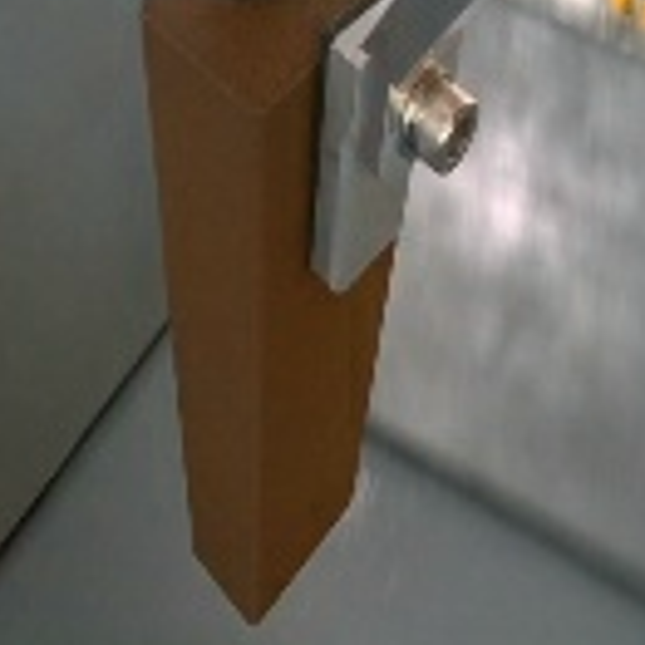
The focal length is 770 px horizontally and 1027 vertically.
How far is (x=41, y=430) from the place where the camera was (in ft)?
1.183

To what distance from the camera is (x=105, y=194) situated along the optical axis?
0.417 meters

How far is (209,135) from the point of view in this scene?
5.19 inches

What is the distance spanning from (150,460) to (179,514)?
3.0 centimetres

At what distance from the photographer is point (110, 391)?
0.400 m

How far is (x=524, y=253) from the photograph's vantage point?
1.416ft

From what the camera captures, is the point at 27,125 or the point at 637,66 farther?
the point at 637,66

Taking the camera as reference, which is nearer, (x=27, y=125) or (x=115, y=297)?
(x=27, y=125)

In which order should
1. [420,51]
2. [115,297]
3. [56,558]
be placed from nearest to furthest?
[420,51] < [56,558] < [115,297]

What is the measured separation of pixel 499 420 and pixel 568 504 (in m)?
0.047

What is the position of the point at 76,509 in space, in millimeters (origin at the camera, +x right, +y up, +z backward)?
(-119, -68, -364)

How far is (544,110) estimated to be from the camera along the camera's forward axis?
44.0cm

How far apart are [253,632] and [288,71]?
0.861 feet

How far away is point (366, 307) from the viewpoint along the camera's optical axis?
0.595ft

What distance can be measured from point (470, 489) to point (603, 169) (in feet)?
0.489

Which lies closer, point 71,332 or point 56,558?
point 56,558

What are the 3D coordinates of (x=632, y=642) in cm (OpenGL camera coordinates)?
(15.4, -12.0, -39.3)

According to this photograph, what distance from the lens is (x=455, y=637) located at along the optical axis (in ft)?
1.217

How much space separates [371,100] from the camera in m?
0.123

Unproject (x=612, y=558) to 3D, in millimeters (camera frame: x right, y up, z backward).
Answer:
(150, -92, -410)

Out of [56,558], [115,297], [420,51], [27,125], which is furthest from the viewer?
[115,297]

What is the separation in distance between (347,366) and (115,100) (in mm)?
292

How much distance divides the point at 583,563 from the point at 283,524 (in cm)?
26.3
